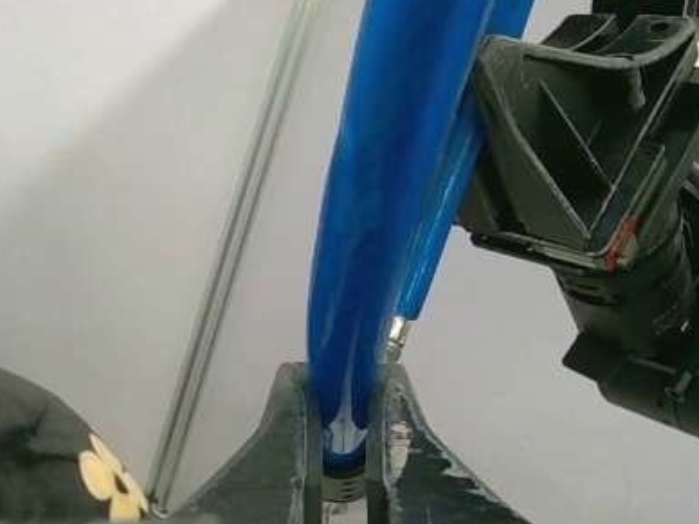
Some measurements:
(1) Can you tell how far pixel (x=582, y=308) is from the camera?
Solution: 35 cm
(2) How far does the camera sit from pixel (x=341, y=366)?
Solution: 11 cm
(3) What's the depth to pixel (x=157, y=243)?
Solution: 103 cm
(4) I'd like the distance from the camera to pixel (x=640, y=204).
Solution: 27 cm
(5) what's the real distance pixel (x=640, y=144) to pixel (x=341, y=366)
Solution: 20 cm
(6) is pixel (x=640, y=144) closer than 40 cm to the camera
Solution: yes
